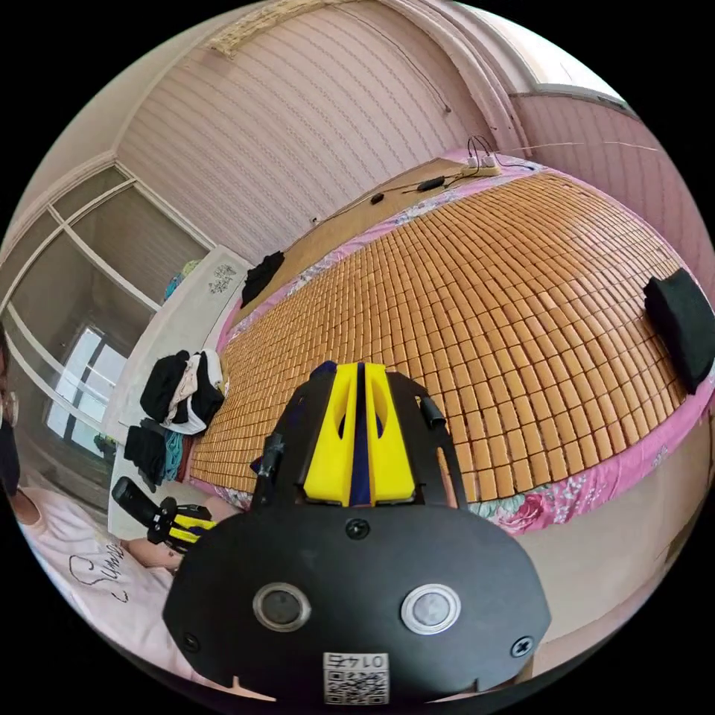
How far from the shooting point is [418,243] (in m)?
0.56

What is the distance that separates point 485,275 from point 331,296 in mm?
475

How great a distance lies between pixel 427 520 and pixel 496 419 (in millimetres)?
259

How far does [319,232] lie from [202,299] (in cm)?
107.7

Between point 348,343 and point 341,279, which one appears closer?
point 348,343

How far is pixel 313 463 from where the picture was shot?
2.58 inches

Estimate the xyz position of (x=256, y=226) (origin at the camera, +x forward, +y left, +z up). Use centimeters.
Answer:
(157.3, 95.9, 128.5)

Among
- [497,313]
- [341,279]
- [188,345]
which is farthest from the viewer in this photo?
[188,345]

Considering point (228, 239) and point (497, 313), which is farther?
point (228, 239)

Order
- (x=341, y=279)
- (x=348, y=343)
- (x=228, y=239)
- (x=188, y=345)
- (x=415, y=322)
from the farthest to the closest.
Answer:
(x=228, y=239) > (x=188, y=345) > (x=341, y=279) > (x=348, y=343) > (x=415, y=322)

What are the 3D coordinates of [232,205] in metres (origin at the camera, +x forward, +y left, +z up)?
(1.353, 1.145, 1.425)

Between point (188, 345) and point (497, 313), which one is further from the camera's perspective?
point (188, 345)

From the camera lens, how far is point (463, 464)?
9.35 inches

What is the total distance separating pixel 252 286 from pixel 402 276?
142.7 cm

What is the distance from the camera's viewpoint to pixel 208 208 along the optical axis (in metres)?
1.32

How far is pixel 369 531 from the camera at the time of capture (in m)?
0.04

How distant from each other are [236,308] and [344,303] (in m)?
1.39

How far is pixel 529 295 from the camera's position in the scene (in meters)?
0.28

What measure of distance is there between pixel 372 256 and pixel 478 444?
657mm

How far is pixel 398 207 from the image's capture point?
2.647 feet

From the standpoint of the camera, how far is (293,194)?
4.478 feet

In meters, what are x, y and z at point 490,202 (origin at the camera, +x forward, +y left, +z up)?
(0.467, -0.421, 0.517)

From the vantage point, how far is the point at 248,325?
1.14m
